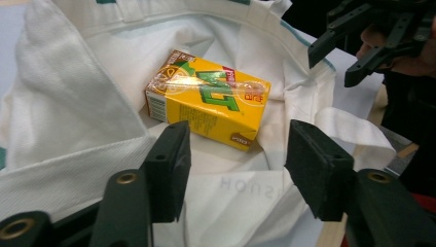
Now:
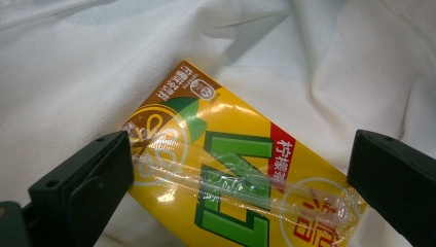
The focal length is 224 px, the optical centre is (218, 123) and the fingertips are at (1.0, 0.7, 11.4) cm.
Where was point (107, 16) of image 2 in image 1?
[130, 35]
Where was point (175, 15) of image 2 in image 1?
[163, 37]
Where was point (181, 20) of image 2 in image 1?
[168, 37]
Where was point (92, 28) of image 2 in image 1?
[124, 40]
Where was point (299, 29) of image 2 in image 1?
[222, 45]
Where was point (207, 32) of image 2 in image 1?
[180, 43]
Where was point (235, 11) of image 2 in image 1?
[190, 34]
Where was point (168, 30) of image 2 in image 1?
[163, 41]
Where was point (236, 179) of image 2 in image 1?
[214, 86]
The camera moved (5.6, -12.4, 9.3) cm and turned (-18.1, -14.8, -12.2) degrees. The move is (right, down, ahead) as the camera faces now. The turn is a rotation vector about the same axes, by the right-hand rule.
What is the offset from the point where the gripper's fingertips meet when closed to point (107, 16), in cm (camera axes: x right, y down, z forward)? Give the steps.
In image 1: (130, 35)
Lens distortion: small
Without the rotation = (130, 35) rotated by (18.1, 14.8, 12.2) degrees = (212, -67)
Shift in x = 212 − 107 = 105 px
Pixels from centre = 212 − 218 = -6 px
Depth = (focal length × move right − pixels from centre × move ahead) / shift = (224 × 5.6 − (-6) × 9.3) / 105 = (1254.4 − (-55.8)) / 105 = 1310.2 / 105 = 12.5 cm
Right of the camera = (x − centre x) × depth / focal length = (107 − 218) × 12.5 / 224 = -6.2 cm
Down from the camera = (y − centre y) × depth / focal length = (16 − 123) × 12.5 / 224 = -6.0 cm
From the fingertips = (right, down, depth) − fingertips = (-6.2, -6.0, 12.5) − (1.0, 0.7, 11.4) = (-7.2, -6.7, 1.1) cm
Between the fingers? no
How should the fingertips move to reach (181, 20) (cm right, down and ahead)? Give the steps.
In image 1: (168, 37)
Lens distortion: small
Without the rotation = (168, 37) rotated by (18.1, 14.8, 12.2) degrees = (254, -61)
Shift in y = -61 − 20 = -81 px
Pixels from centre = -61 − 123 = -184 px
Depth = (focal length × move down − pixels from centre × move ahead) / shift = (224 × (-12.4) − (-184) × 9.3) / (-81) = (-2777.6 − (-1711.2)) / (-81) = -1066.4 / (-81) = 13.2 cm
Right of the camera = (x − centre x) × depth / focal length = (181 − 218) × 13.2 / 224 = -2.2 cm
Down from the camera = (y − centre y) × depth / focal length = (20 − 123) × 13.2 / 224 = -6.1 cm
From the fingertips = (right, down, depth) − fingertips = (-2.2, -6.1, 13.2) − (1.0, 0.7, 11.4) = (-3.2, -6.8, 1.8) cm
Between the fingers? no
